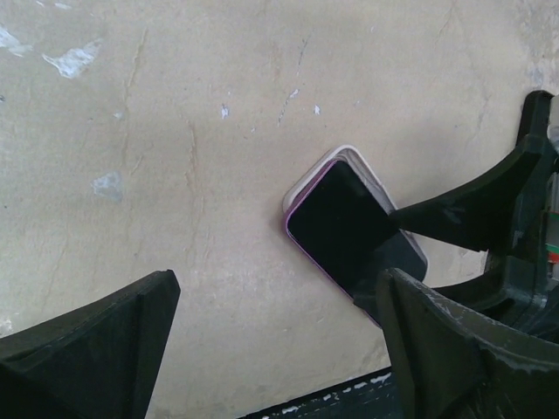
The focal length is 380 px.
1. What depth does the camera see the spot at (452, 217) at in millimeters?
Relative to the camera, the spot at (452, 217) sits at a depth of 276 mm.
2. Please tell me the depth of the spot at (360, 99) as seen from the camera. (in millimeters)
The range from the camera to the spot at (360, 99) is 293 mm.
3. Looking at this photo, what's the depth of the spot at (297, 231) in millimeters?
The estimated depth of the spot at (297, 231) from the camera is 264 mm.
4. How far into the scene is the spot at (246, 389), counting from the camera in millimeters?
The spot at (246, 389) appears at a camera distance of 283 mm.
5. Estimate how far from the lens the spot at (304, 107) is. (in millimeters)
The depth at the spot at (304, 107) is 273 mm.
